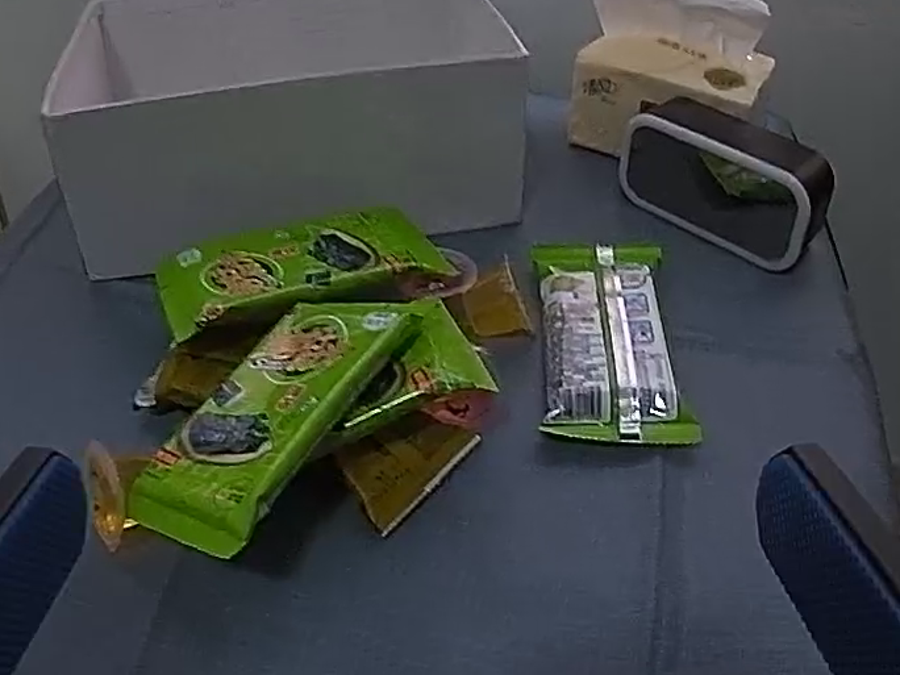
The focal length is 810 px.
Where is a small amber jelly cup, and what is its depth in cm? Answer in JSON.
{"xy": [108, 498], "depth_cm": 33.0}
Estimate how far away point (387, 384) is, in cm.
33.6
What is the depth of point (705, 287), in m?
0.465
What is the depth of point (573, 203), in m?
0.546
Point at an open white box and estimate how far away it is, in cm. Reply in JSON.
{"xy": [299, 169], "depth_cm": 47.1}
